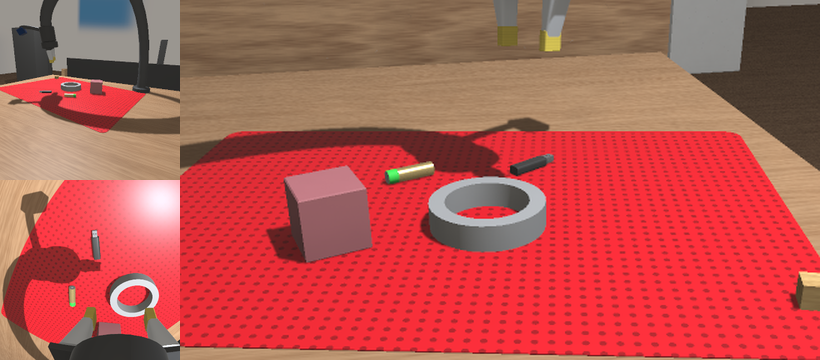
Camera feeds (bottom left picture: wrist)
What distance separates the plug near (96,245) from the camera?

0.247 metres

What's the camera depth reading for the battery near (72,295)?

0.302 metres

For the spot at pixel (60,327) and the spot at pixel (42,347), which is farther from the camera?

The spot at pixel (42,347)

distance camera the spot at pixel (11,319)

0.403 metres

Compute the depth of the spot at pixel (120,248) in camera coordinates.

0.255 metres

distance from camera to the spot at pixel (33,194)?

0.223 metres

